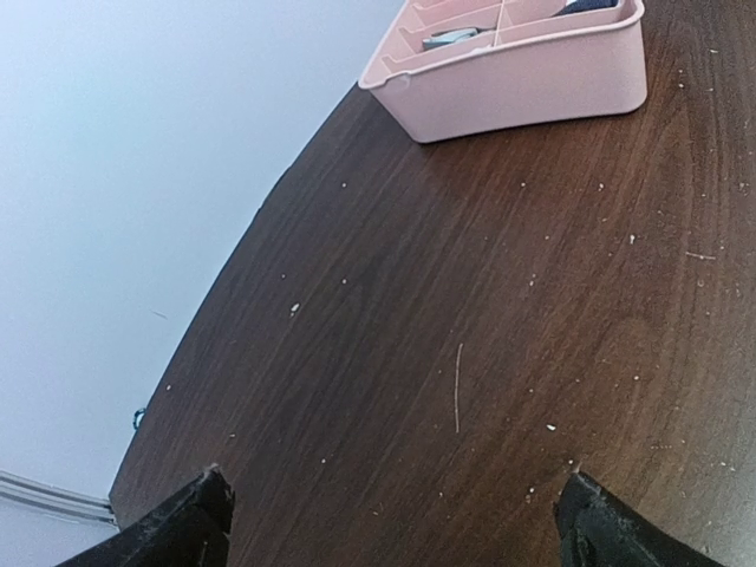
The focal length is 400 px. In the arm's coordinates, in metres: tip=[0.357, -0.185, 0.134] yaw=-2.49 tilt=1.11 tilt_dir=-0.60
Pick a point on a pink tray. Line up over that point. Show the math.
Pink tray: at (541, 67)
Where the gripper would land: (517, 510)
Offset right in the picture ≈ 0.089 m
Offset up in the picture ≈ 0.258 m
Picture right, in the arm's axes = (cos(yaw), sin(yaw)) = (cos(-2.49), sin(-2.49)) = (-0.795, -0.606)
Picture up, in the arm's axes = (-sin(yaw), cos(yaw)) = (0.606, -0.795)
Move = offset right · picture right + offset up · picture up = 0.089 · (-0.795, -0.606) + 0.258 · (0.606, -0.795) = (0.086, -0.259) m
New position = tip + move = (0.357, -0.185) + (0.086, -0.259) = (0.443, -0.444) m
Length of the move = √(0.086² + (-0.259)²) = 0.273 m
Lined up to begin with (within 0.02 m)? 0.273 ≥ 0.02, so no
